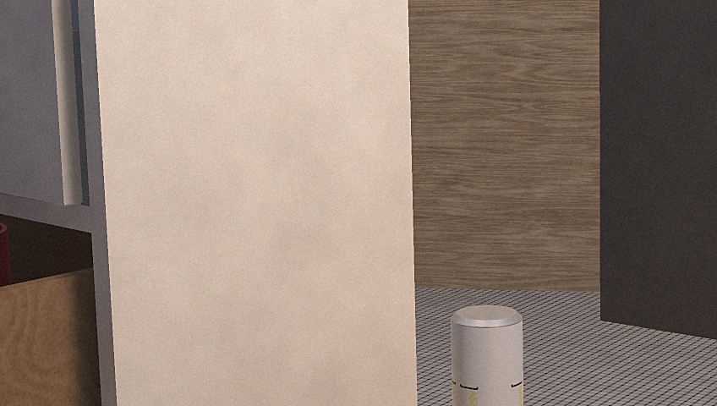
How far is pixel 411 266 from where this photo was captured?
1052mm

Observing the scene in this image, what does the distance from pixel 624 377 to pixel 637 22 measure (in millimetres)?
2626

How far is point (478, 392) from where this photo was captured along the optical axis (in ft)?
3.96

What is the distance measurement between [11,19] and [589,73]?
11.616ft

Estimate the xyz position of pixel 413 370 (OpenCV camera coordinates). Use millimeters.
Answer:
(36, 108, 1065)

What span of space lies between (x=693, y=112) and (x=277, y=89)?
11.93 inches

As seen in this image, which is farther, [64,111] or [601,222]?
[601,222]

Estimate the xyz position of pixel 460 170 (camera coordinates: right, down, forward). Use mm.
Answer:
(276, -88, 4466)

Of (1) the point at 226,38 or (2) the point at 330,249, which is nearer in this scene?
(1) the point at 226,38

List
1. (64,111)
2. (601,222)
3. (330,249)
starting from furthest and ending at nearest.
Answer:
1. (601,222)
2. (330,249)
3. (64,111)

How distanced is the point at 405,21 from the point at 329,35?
0.07 m

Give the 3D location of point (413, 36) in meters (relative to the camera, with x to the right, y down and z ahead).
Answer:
(0.147, -0.446, 4.428)

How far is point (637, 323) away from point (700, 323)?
4.9cm

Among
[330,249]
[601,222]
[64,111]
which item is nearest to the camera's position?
[64,111]

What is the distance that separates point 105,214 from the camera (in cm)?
88.0

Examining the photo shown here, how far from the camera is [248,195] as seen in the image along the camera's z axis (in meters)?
0.95

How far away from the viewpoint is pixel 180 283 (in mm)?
921

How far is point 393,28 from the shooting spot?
3.336ft

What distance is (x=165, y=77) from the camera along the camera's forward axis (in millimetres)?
897

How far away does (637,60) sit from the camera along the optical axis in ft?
3.66

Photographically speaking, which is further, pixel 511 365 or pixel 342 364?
pixel 511 365

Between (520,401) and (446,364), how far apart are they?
2.59 metres

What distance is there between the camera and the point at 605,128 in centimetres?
114.0
